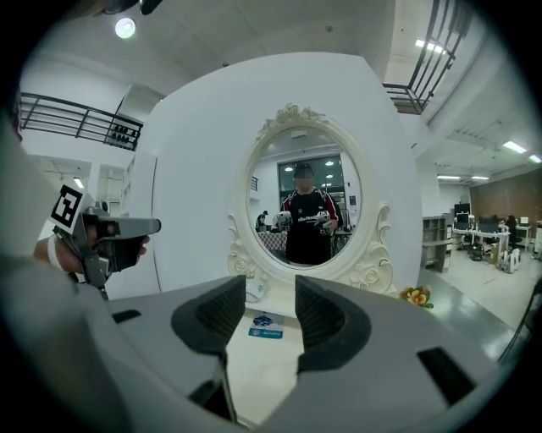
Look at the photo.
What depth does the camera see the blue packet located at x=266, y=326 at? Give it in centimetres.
I'd say 37.4 centimetres.
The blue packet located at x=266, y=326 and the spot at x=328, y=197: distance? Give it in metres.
I'd say 0.525 metres.
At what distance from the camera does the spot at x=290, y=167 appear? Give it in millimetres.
The spot at x=290, y=167 sits about 509 millimetres away.
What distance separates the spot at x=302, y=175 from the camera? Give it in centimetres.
49.2 centimetres.
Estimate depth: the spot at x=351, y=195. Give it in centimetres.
40.6 centimetres or so.
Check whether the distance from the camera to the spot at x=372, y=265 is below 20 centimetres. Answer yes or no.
No
